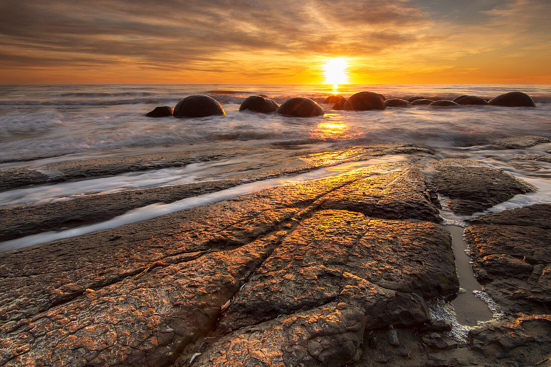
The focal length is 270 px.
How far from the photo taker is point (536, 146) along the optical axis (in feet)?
18.0

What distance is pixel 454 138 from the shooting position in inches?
271

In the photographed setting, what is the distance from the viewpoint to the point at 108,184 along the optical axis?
334 centimetres

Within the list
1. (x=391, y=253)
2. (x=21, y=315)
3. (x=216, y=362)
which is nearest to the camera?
(x=216, y=362)

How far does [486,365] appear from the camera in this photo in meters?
1.10

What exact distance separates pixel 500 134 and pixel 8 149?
11855 millimetres

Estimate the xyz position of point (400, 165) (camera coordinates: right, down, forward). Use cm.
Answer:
(174, -25, 376)

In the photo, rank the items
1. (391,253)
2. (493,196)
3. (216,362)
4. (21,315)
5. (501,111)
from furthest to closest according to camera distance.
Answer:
1. (501,111)
2. (493,196)
3. (391,253)
4. (21,315)
5. (216,362)

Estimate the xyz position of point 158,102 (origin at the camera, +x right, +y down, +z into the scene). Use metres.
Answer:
(-8.87, -6.17, 20.56)

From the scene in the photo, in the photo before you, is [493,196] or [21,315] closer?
[21,315]

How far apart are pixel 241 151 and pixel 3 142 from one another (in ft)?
19.3

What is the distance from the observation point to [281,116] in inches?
421

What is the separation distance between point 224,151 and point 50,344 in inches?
175

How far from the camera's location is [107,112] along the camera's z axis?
43.1ft

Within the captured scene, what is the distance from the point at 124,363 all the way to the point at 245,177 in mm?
2502

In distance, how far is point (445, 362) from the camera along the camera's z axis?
1.12m

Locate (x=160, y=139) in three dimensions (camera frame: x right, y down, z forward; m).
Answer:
(-2.87, -1.09, 6.73)

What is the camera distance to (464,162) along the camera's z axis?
402cm

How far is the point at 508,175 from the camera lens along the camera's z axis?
3.20 meters

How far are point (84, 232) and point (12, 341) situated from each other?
113 cm

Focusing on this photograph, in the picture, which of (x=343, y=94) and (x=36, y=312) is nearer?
(x=36, y=312)

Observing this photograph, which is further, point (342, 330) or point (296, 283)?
point (296, 283)

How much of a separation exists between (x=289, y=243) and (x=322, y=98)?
2443 centimetres
